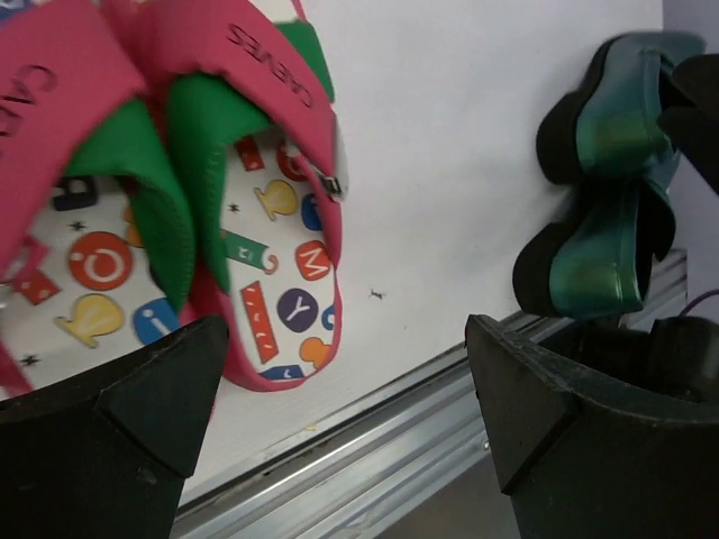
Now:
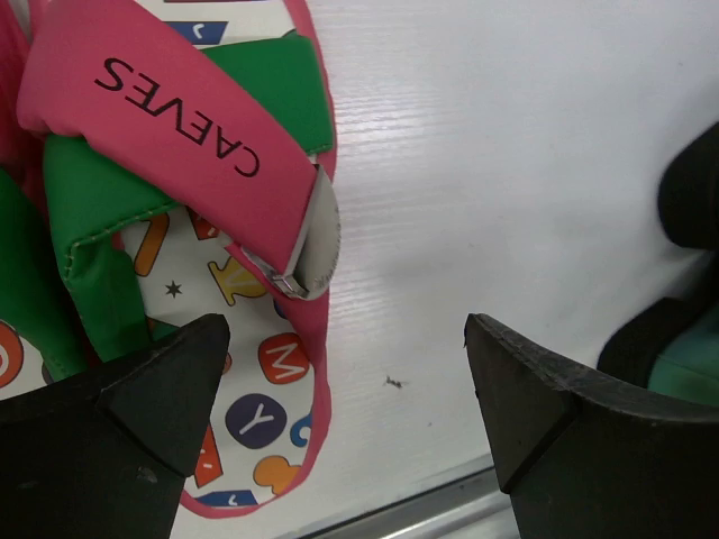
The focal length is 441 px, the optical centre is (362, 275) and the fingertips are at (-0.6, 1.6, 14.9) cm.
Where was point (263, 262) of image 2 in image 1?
[316, 169]
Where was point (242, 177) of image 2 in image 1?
[305, 107]
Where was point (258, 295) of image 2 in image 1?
[291, 213]
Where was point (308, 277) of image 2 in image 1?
[343, 187]
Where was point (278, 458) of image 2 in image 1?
[315, 339]
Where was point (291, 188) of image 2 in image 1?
[326, 120]
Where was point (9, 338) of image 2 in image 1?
[120, 246]
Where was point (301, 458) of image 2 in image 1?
[330, 339]
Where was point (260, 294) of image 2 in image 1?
[292, 212]
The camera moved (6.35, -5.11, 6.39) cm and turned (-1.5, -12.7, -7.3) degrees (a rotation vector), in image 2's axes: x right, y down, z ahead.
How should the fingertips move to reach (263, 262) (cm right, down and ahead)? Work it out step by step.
Match in image 1: (316, 169)
Lens distortion: small
With the camera's turn undone = (316, 169) rotated by (1.5, 12.7, 7.3) degrees = (429, 157)
Parallax in x = 429 - 263 = 166 px
Pixels from centre = 429 - 362 = 67 px
Depth = (focal length × move right - pixels from centre × move ahead) / parallax = (441 × 6.35 - 67 × 6.39) / 166 = (2800.35 - 428.13) / 166 = 2372.22 / 166 = 14.3 cm
Right of the camera = (x - centre x) × depth / focal length = (263 - 362) × 14.3 / 441 = -3.2 cm
Down from the camera = (y - centre y) × depth / focal length = (262 - 275) × 14.3 / 441 = -0.4 cm
Offset = (right, down, depth) - fingertips = (-3.2, -0.4, 14.3) - (-0.6, 1.6, 14.9) = (-2.6, -2.0, -0.6) cm
If I closed now, would that point be between the fingertips? no
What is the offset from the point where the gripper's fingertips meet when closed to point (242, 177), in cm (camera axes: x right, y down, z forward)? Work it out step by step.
Match in image 1: (305, 107)
Lens distortion: small
With the camera's turn undone = (305, 107) rotated by (1.5, 12.7, 7.3) degrees = (426, 94)
Parallax in x = 426 - 242 = 184 px
Pixels from centre = 426 - 362 = 64 px
Depth = (focal length × move right - pixels from centre × move ahead) / parallax = (441 × 6.35 - 64 × 6.39) / 184 = (2800.35 - 408.96) / 184 = 2391.39 / 184 = 13.0 cm
Right of the camera = (x - centre x) × depth / focal length = (242 - 362) × 13.0 / 441 = -3.5 cm
Down from the camera = (y - centre y) × depth / focal length = (177 - 275) × 13.0 / 441 = -2.9 cm
Offset = (right, down, depth) - fingertips = (-3.5, -2.9, 13.0) - (-0.6, 1.6, 14.9) = (-2.9, -4.5, -1.9) cm
If I closed now, would that point be between the fingertips? no
